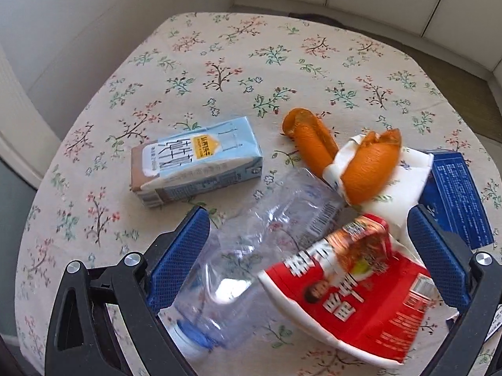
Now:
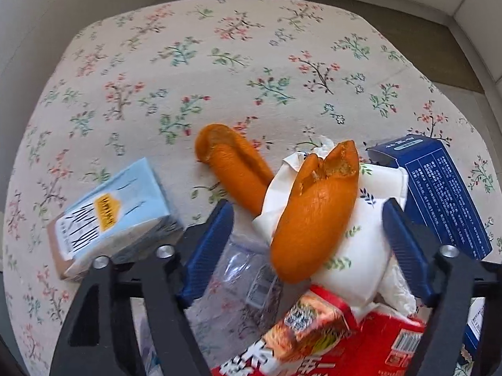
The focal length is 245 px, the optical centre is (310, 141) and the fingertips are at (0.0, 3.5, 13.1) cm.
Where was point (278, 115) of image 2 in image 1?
[345, 115]
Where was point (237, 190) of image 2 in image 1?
[311, 156]
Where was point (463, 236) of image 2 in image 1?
[471, 222]
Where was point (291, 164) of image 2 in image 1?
[356, 140]
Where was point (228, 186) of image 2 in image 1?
[304, 153]
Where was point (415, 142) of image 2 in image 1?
[441, 151]
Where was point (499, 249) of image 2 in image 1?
out of view
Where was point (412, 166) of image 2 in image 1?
[437, 162]
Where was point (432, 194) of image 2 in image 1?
[450, 185]
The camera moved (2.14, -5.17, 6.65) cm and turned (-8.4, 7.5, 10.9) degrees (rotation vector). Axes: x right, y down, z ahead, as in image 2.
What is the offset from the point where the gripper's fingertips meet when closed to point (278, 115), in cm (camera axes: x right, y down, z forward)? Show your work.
Same point in image 1: (345, 115)
Lens distortion: small
With the camera's turn undone = (345, 115) rotated by (8.4, -7.5, -10.9) degrees = (304, 75)
Disparity in y = 75 - 115 = -40 px
Pixels from centre = 75 - 141 = -66 px
Depth = (focal length * move down - pixels from centre * move ahead) / disparity = (245 * (-5.17) - (-66) * 6.65) / (-40) = (-1266.65 - (-438.9)) / (-40) = -827.75 / (-40) = 20.7 cm
Right of the camera = (x - centre x) * depth / focal length = (278 - 310) * 20.7 / 245 = -2.7 cm
Down from the camera = (y - centre y) * depth / focal length = (115 - 141) * 20.7 / 245 = -2.2 cm
From the fingertips = (right, down, depth) - fingertips = (-2.7, -2.2, 20.7) - (0.0, 3.5, 13.1) = (-2.7, -5.7, 7.6) cm
Between the fingers? no
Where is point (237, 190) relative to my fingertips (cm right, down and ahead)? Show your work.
Same point in image 1: (311, 156)
Lens distortion: small
With the camera's turn undone = (311, 156) rotated by (8.4, -7.5, -10.9) degrees = (278, 123)
Disparity in y = 123 - 190 = -67 px
Pixels from centre = 123 - 141 = -18 px
Depth = (focal length * move down - pixels from centre * move ahead) / disparity = (245 * (-5.17) - (-18) * 6.65) / (-67) = (-1266.65 - (-119.7)) / (-67) = -1146.95 / (-67) = 17.1 cm
Right of the camera ≈ -5.4 cm
Down from the camera ≈ 3.6 cm
From the fingertips = (right, down, depth) - fingertips = (-5.4, 3.6, 17.1) - (0.0, 3.5, 13.1) = (-5.4, 0.1, 4.0) cm
Between the fingers? no
